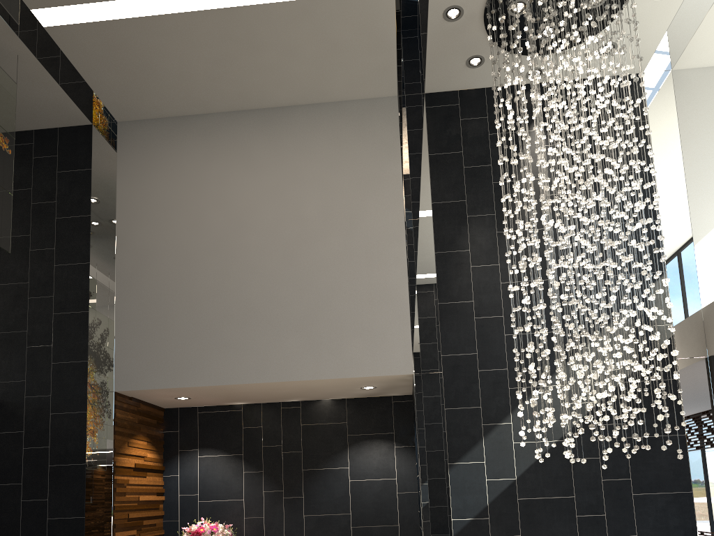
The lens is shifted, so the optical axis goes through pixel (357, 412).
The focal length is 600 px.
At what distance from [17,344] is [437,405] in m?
4.64

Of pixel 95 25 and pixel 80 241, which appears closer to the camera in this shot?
pixel 95 25

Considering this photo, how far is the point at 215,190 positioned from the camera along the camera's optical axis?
6679mm

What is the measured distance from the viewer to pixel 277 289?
6466mm

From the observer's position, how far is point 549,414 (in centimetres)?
459

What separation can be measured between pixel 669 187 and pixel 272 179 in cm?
421

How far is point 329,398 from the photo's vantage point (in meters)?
7.55

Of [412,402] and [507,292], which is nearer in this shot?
[507,292]

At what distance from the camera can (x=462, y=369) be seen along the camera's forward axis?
6183 millimetres

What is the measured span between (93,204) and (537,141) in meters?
4.80

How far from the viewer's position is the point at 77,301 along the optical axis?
6.64 metres

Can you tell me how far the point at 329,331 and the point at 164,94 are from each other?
3121 millimetres

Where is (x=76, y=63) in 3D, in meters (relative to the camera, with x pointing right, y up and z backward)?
(-2.79, 3.46, -5.97)

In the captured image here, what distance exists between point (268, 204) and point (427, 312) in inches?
83.6

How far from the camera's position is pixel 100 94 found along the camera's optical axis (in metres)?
6.43

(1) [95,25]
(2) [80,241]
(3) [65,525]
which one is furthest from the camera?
(2) [80,241]

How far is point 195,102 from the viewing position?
662 centimetres

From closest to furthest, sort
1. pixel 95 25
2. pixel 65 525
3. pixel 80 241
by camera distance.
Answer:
pixel 95 25
pixel 65 525
pixel 80 241

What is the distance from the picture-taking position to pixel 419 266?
20.9 feet

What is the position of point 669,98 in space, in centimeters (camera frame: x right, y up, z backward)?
(332, 334, -639)

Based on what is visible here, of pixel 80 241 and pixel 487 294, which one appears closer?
pixel 487 294

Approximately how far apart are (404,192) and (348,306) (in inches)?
54.7

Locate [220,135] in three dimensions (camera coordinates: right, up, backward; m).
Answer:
(-1.53, 3.12, -6.76)
